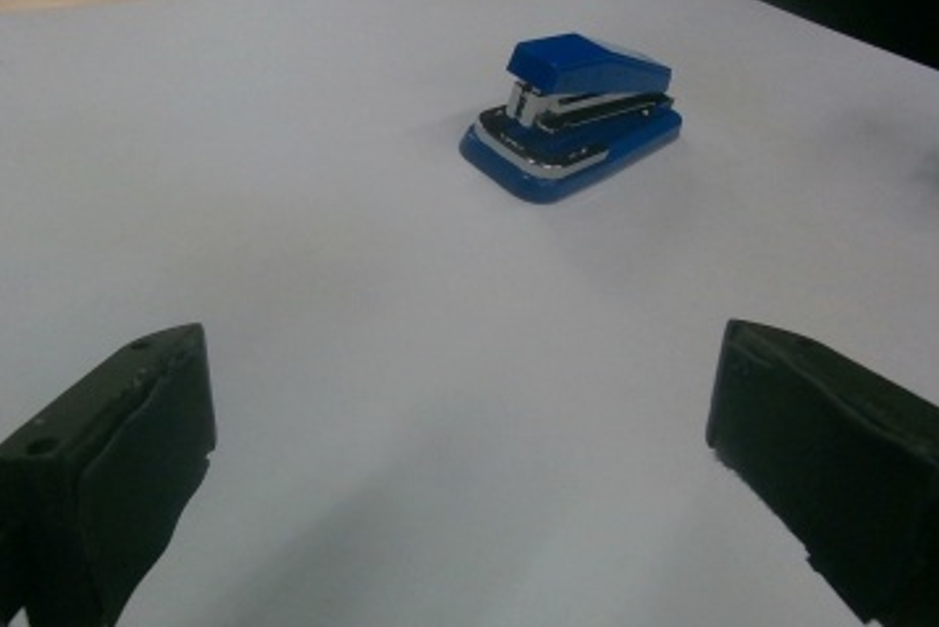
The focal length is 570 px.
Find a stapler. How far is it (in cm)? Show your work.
Pixel: (586, 116)
Endpoints: (532, 201), (620, 49)
Span in the image = sqrt((620 - 532)**2 + (201 - 49)**2) = 176 px
True span ~ 7.8 cm
Distance from the camera = focal length * true span / span in the image = 570 * 7.8 / 176 = 25.3 cm
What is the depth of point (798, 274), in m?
0.251
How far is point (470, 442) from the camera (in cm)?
17.0
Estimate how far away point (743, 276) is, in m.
0.244
